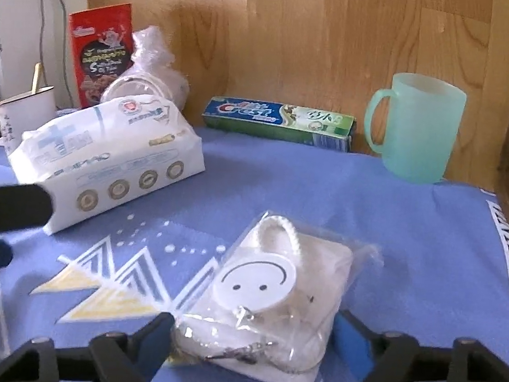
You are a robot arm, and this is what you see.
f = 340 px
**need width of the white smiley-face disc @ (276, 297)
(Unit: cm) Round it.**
I'd estimate 4 cm.

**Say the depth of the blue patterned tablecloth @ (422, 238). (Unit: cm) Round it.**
The camera is 22 cm from the blue patterned tablecloth @ (422, 238).

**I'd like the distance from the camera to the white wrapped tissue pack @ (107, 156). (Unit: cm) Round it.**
24 cm.

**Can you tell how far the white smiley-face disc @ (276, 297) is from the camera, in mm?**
133 mm from the camera.

